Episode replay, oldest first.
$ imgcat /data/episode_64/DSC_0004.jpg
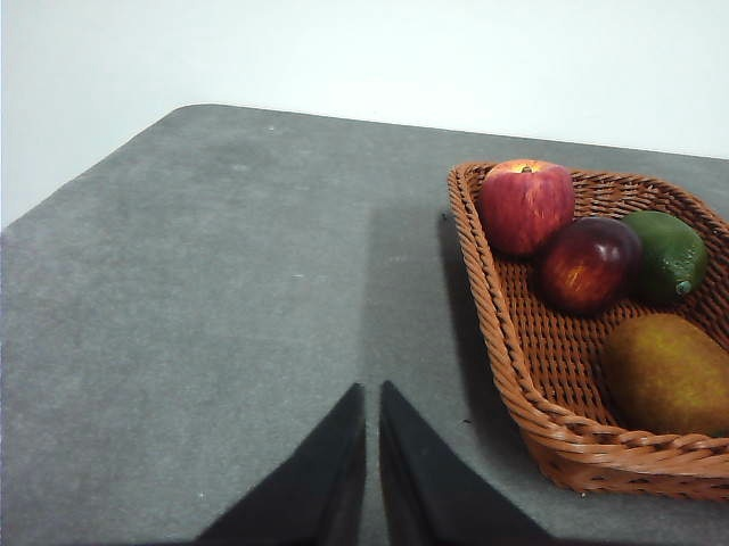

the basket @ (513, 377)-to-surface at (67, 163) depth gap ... 53.1 centimetres
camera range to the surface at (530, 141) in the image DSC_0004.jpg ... 70.3 centimetres
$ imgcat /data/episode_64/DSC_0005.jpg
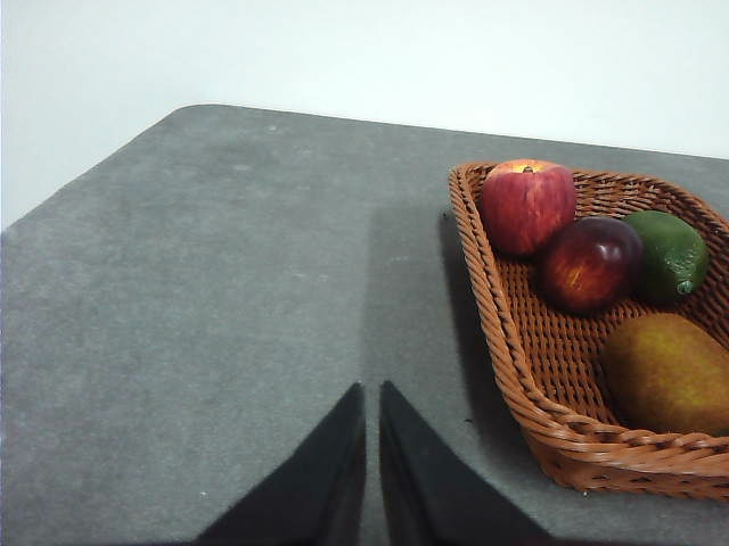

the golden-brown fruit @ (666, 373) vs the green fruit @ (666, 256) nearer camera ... the golden-brown fruit
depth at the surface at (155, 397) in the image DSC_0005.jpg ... 27.0 centimetres
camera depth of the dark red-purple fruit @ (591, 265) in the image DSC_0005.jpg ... 31.8 centimetres
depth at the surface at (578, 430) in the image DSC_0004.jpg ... 20.0 centimetres
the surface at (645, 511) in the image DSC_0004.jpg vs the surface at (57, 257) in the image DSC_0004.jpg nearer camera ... the surface at (645, 511) in the image DSC_0004.jpg
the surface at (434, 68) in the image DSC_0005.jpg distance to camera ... 67.2 centimetres
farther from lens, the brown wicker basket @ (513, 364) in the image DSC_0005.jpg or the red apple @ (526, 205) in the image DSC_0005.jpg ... the red apple
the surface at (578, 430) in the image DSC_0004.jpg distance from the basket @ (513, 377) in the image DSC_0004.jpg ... 3.2 centimetres
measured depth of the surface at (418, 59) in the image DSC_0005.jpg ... 66.6 centimetres
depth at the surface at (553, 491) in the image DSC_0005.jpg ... 24.3 centimetres
